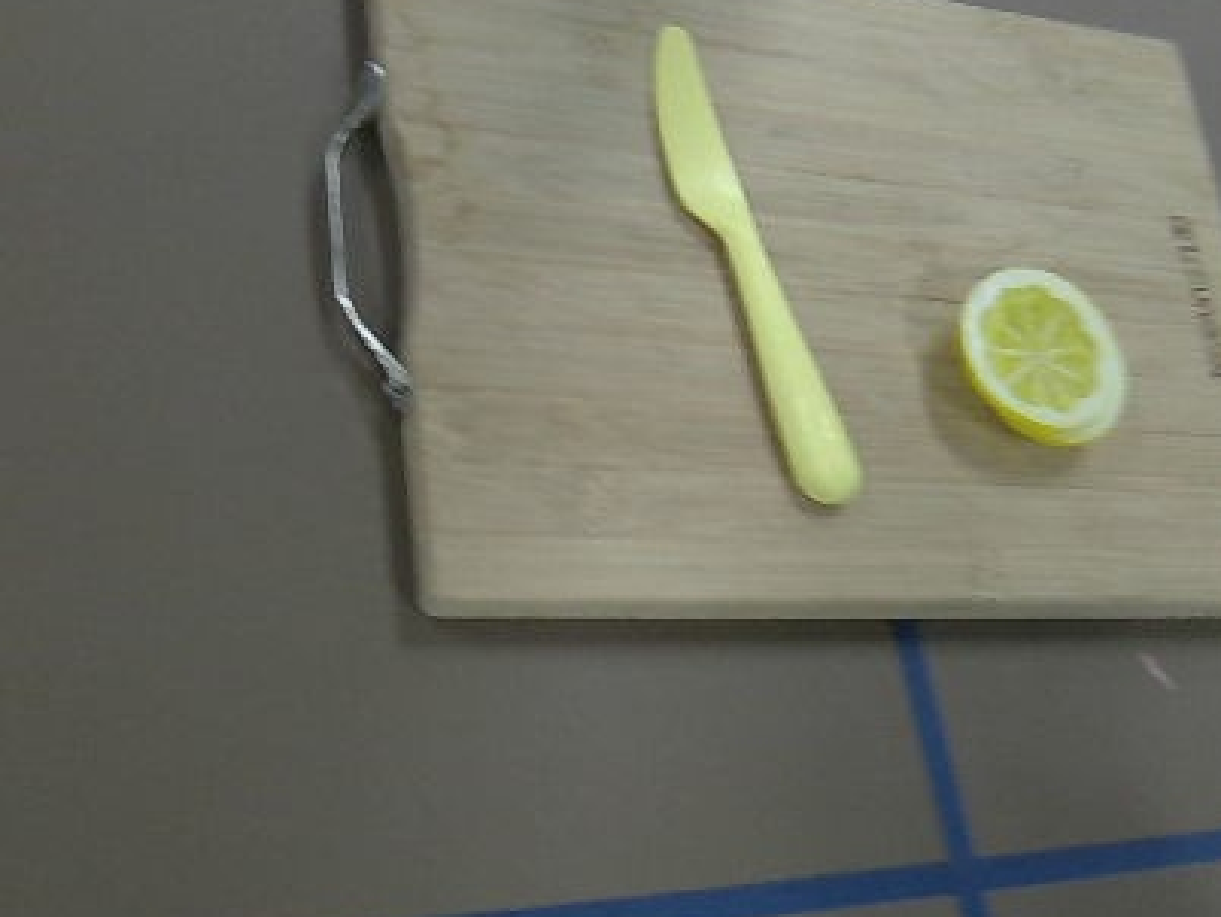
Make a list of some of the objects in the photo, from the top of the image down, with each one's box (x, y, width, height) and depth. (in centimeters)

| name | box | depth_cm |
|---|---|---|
| yellow plastic knife | [653, 24, 210, 483] | 43.8 |
| yellow lemon half | [960, 267, 167, 179] | 46.8 |

